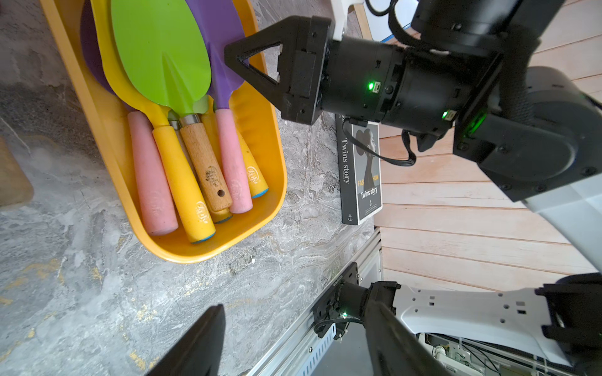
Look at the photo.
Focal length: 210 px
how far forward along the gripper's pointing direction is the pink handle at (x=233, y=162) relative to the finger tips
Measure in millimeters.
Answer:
Approximately 148 millimeters.
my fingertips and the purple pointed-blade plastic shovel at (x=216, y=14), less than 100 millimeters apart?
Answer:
nope
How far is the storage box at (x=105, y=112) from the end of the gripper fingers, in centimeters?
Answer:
Distance is 21.1 centimeters.
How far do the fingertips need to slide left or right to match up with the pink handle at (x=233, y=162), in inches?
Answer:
2.6 inches to the left to line up with the pink handle at (x=233, y=162).
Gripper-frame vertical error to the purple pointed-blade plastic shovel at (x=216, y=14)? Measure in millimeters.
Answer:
The up/down offset of the purple pointed-blade plastic shovel at (x=216, y=14) from the tool axis, in the gripper's frame, is 135 millimeters up.
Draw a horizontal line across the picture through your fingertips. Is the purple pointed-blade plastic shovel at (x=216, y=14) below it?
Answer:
Nope.
